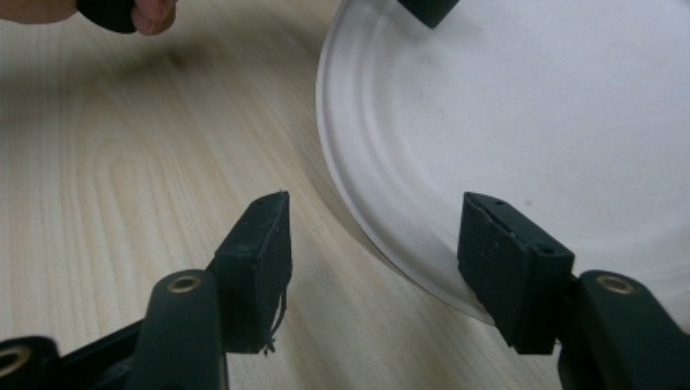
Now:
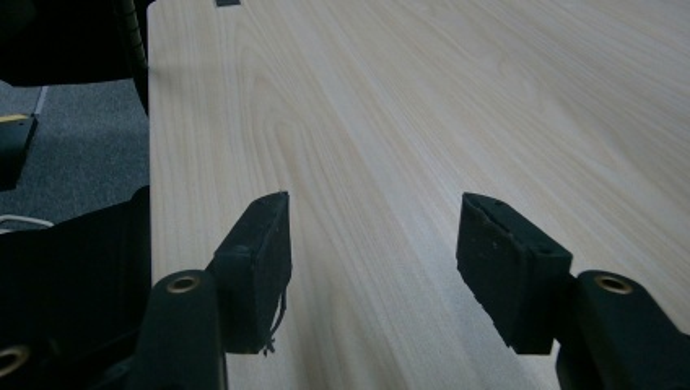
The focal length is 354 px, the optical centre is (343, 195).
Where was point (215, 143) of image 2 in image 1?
[18, 212]
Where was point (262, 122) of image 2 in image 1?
[93, 163]
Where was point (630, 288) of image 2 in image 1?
on the gripper
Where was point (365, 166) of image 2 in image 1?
[239, 206]
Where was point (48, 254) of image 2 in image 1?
out of view
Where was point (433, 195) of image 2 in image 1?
[338, 234]
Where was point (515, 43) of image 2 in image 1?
out of view
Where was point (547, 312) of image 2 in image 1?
on the gripper
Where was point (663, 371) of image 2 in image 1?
on the gripper
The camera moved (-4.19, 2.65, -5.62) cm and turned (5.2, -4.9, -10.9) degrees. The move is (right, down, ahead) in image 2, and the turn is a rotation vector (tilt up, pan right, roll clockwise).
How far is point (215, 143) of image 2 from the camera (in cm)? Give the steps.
Same point in image 1: (18, 212)
Lens distortion: small
With the camera's turn undone = (18, 212) rotated by (-5.2, 4.9, 10.9) degrees = (69, 187)
Disparity in x = 69 - 215 = -146 px
Pixels from centre = 69 - 343 = -274 px
Depth = (focal length * move right - pixels from centre * move ahead) / disparity = (354 * (-4.19) - (-274) * (-5.62)) / (-146) = (-1483.26 - 1539.88) / (-146) = -3023.14 / (-146) = 20.7 cm
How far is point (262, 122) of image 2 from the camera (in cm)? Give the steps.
Same point in image 1: (93, 163)
Lens distortion: small
With the camera's turn undone = (93, 163) rotated by (-5.2, 4.9, 10.9) degrees = (145, 155)
Disparity in x = 145 - 262 = -117 px
Pixels from centre = 145 - 343 = -198 px
Depth = (focal length * move right - pixels from centre * move ahead) / disparity = (354 * (-4.19) - (-198) * (-5.62)) / (-117) = (-1483.26 - 1112.76) / (-117) = -2596.02 / (-117) = 22.2 cm
